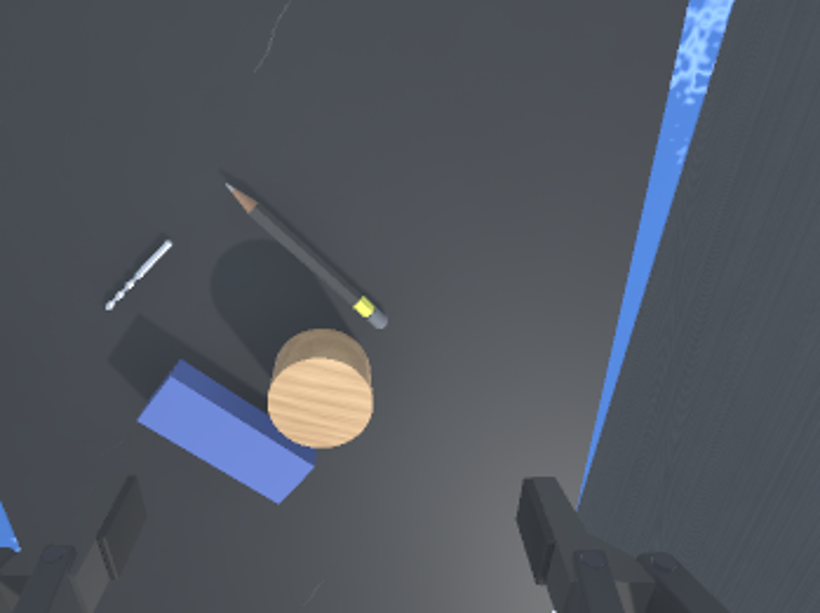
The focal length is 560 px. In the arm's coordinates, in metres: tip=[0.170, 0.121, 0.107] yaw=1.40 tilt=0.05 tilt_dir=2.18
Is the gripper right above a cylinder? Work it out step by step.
Cylinder: pixel (320, 388)
Where the gripper would land: (335, 302)
Error right in the image ≈ -0.007 m
Error up in the image ≈ -0.031 m
Image right, in the arm's axes = (cos(yaw), sin(yaw)) = (cos(1.40), sin(1.40)) = (0.170, 0.985)
Image up, in the arm's axes = (-sin(yaw), cos(yaw)) = (-0.985, 0.170)
Move = error right · image right + error up · image up = -0.007 · (0.170, 0.985) + (-0.031) · (-0.985, 0.170) = (0.029, -0.012) m
Target = tip + move = (0.170, 0.121) + (0.029, -0.012) = (0.199, 0.109) m
Length of the move = √(0.029² + (-0.012)²) = 0.031 m
Lined up (within 0.02 m)? 0.031 ≥ 0.02, so no
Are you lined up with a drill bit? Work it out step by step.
Drill bit: pixel (142, 271)
Where the gripper would land: (335, 302)
Error right in the image ≈ -0.091 m
Error up in the image ≈ 0.018 m
Image right, in the arm's axes = (cos(yaw), sin(yaw)) = (cos(1.40), sin(1.40)) = (0.170, 0.985)
Image up, in the arm's axes = (-sin(yaw), cos(yaw)) = (-0.985, 0.170)
Move = error right · image right + error up · image up = -0.091 · (0.170, 0.985) + 0.018 · (-0.985, 0.170) = (-0.033, -0.087) m
Target = tip + move = (0.170, 0.121) + (-0.033, -0.087) = (0.137, 0.034) m
Length of the move = √((-0.033)² + (-0.087)²) = 0.093 m
Lined up (within 0.02 m)? 0.093 ≥ 0.02, so no
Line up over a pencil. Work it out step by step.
Pencil: pixel (311, 259)
Where the gripper would land: (335, 302)
Error right in the image ≈ -0.010 m
Error up in the image ≈ 0.024 m
Image right, in the arm's axes = (cos(yaw), sin(yaw)) = (cos(1.40), sin(1.40)) = (0.170, 0.985)
Image up, in the arm's axes = (-sin(yaw), cos(yaw)) = (-0.985, 0.170)
Move = error right · image right + error up · image up = -0.010 · (0.170, 0.985) + 0.024 · (-0.985, 0.170) = (-0.025, -0.006) m
Target = tip + move = (0.170, 0.121) + (-0.025, -0.006) = (0.145, 0.115) m
Length of the move = √((-0.025)² + (-0.006)²) = 0.026 m
Already lined up (within 0.02 m)? 0.026 ≥ 0.02, so no
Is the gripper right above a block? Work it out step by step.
Block: pixel (226, 433)
Where the gripper would land: (335, 302)
Error right in the image ≈ -0.058 m
Error up in the image ≈ -0.065 m
Image right, in the arm's axes = (cos(yaw), sin(yaw)) = (cos(1.40), sin(1.40)) = (0.170, 0.985)
Image up, in the arm's axes = (-sin(yaw), cos(yaw)) = (-0.985, 0.170)
Move = error right · image right + error up · image up = -0.058 · (0.170, 0.985) + (-0.065) · (-0.985, 0.170) = (0.054, -0.068) m
Target = tip + move = (0.170, 0.121) + (0.054, -0.068) = (0.224, 0.053) m
Length of the move = √(0.054² + (-0.068)²) = 0.087 m
Lined up (within 0.02 m)? 0.087 ≥ 0.02, so no
